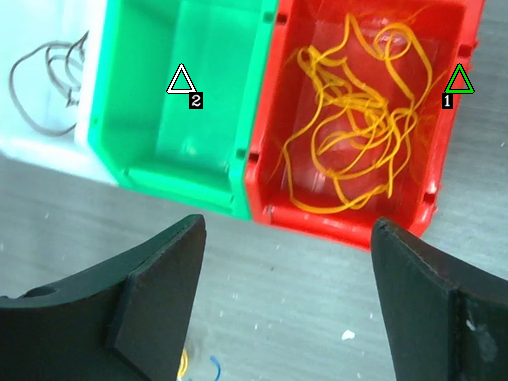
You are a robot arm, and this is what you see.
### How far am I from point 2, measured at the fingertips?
Looks like 0.231 metres.

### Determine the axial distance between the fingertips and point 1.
Roughly 0.103 metres.

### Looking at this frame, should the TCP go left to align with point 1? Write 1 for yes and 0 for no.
0

